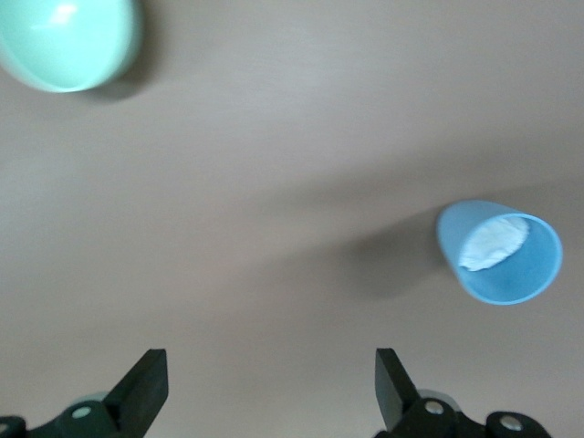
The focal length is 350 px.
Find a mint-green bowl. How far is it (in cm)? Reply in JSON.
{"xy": [61, 46], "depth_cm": 34.7}
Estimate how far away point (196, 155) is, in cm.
37.9
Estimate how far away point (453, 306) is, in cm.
40.1
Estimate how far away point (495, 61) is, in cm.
32.6
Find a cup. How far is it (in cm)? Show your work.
Position in the image: (520, 277)
Edges: (480, 299), (510, 207)
Span in the image = √((510 - 480)² + (299 - 207)²) = 97 px
Real span ≈ 7.9 cm
Depth = focal length · real span / span in the image = 350 · 7.9 / 97 = 28.5 cm
